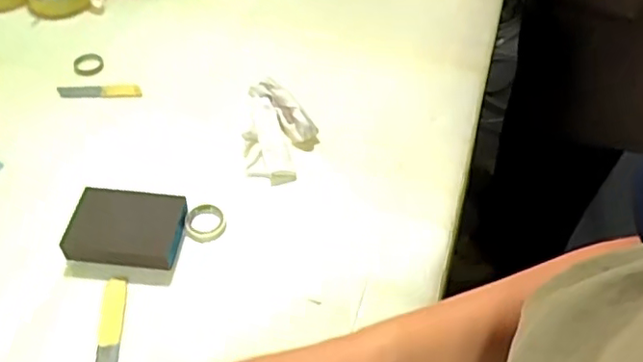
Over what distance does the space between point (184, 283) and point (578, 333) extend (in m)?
0.398

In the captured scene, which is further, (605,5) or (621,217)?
(621,217)

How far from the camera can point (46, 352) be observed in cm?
51.3

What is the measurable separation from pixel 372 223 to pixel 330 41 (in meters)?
0.280

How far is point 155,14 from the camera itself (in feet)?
2.662

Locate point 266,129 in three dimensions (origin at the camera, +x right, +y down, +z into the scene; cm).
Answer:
(-6.0, -5.6, 66.3)

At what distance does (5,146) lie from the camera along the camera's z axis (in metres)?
0.644

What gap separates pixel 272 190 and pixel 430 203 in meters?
0.163

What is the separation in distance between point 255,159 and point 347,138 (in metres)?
0.118

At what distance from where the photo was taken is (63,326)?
526 millimetres

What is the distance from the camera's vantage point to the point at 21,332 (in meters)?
0.525

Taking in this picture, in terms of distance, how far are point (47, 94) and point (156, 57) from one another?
13.5 centimetres

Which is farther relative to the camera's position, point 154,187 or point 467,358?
point 154,187

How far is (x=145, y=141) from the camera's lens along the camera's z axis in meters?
0.664

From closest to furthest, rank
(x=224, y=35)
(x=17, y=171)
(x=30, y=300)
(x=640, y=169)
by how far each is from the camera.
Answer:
(x=30, y=300) < (x=17, y=171) < (x=224, y=35) < (x=640, y=169)

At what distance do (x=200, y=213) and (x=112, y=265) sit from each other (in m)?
0.095

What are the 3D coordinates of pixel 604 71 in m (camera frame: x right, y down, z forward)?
(0.445, -0.171, 0.957)

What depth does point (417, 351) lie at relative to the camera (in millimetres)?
341

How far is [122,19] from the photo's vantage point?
0.791 m

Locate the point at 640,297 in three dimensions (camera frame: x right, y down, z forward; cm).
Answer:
(11.1, 4.0, 21.3)

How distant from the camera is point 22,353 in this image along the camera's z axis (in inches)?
20.27

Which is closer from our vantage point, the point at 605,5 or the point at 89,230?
the point at 89,230

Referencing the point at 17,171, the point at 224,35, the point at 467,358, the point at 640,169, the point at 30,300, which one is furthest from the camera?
the point at 640,169
